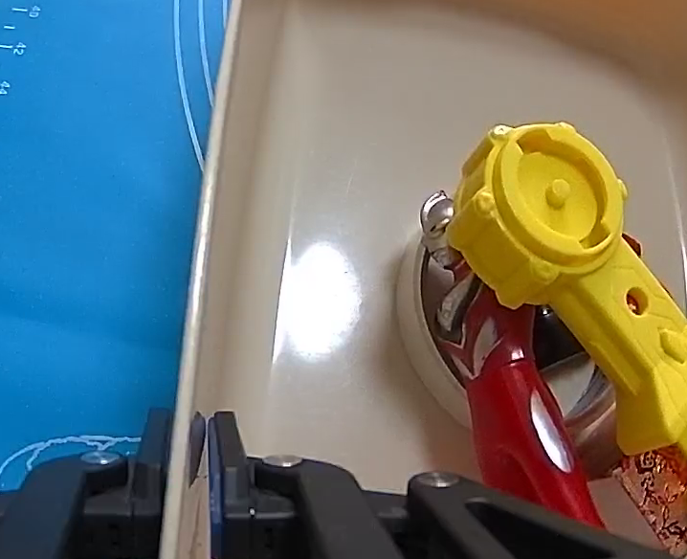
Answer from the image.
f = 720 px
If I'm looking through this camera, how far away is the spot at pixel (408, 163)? 25.5 centimetres
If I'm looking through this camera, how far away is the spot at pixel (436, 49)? 27.5 centimetres
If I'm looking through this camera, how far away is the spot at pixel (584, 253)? 17.0 centimetres
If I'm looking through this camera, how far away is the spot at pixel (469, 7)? 28.5 centimetres
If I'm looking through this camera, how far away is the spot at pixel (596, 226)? 17.5 centimetres
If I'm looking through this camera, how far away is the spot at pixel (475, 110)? 26.9 centimetres
